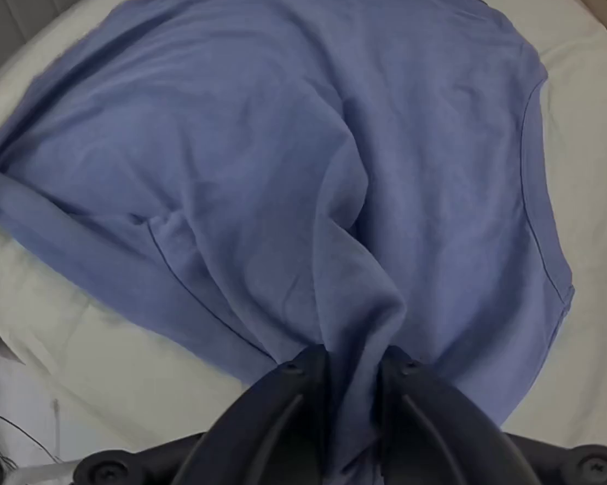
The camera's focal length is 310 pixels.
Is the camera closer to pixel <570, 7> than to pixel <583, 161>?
no
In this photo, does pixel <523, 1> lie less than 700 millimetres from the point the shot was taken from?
yes
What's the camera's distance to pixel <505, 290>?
approximately 135 millimetres
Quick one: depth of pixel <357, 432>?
approximately 89 millimetres
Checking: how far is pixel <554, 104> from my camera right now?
approximately 192 millimetres
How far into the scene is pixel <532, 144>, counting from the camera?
approximately 172 millimetres
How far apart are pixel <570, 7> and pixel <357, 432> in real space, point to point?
approximately 716 millimetres
